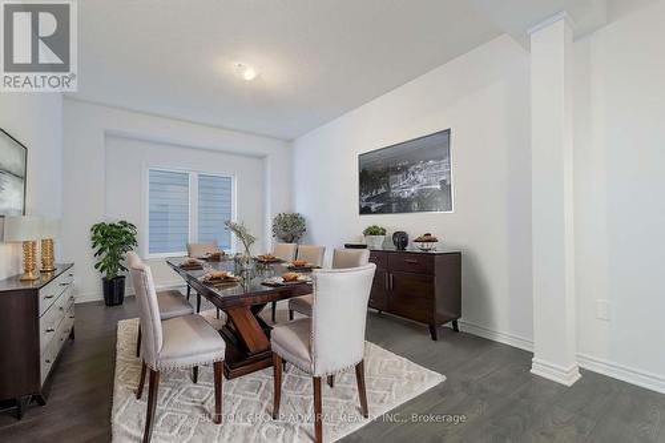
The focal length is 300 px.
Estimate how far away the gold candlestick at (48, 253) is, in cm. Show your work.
Opposite edges: (47, 237), (47, 272)
True size ≈ 30.1 cm
Size in the image = 272 - 237 = 35 px
Distance = focal length × true size / size in the image = 300 × 30.1 / 35 = 258.0 cm
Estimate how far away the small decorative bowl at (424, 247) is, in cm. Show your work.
Opposite edges: (414, 246), (436, 246)
True size ≈ 24.0 cm
Size in the image = 436 - 414 = 22 px
Distance = focal length × true size / size in the image = 300 × 24.0 / 22 = 327.3 cm
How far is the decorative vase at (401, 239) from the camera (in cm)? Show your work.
Opposite edges: (400, 230), (400, 250)
True size ≈ 23.1 cm
Size in the image = 250 - 230 = 20 px
Distance = focal length × true size / size in the image = 300 × 23.1 / 20 = 346.5 cm
